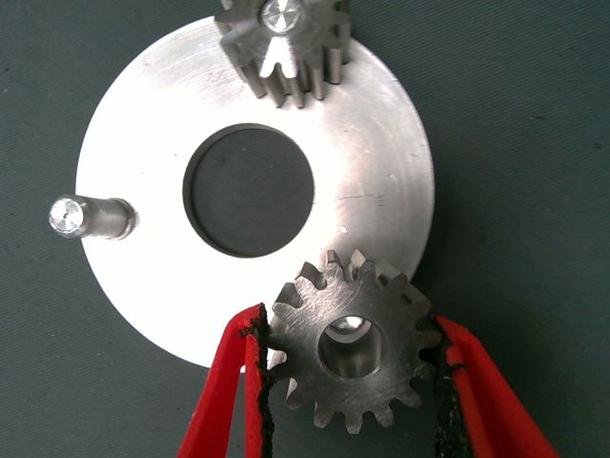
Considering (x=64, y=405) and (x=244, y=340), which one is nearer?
(x=244, y=340)

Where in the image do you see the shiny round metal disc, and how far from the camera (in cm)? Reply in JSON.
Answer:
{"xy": [381, 191], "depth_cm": 13.2}

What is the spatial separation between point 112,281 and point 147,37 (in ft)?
0.314

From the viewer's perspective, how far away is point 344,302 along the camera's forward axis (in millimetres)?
83

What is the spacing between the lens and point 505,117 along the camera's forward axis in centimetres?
13.6

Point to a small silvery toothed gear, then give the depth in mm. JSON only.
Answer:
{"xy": [351, 339], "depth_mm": 96}

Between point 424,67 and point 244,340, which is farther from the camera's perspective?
point 424,67

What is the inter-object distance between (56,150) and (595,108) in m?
0.206

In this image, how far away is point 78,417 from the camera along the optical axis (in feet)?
0.478

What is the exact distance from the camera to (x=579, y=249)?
0.442 ft

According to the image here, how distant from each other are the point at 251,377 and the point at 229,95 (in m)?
0.102

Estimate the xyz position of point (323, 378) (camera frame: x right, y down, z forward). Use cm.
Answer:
(0.3, 3.3, 8.4)

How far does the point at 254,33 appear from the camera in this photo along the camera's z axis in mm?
105

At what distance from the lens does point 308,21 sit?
10.2 centimetres

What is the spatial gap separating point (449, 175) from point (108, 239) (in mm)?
129

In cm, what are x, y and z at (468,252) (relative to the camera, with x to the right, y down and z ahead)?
(5.8, 0.7, 13.7)

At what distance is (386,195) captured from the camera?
13.2 cm

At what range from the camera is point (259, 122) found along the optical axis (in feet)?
0.443

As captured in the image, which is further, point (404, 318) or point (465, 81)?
point (465, 81)
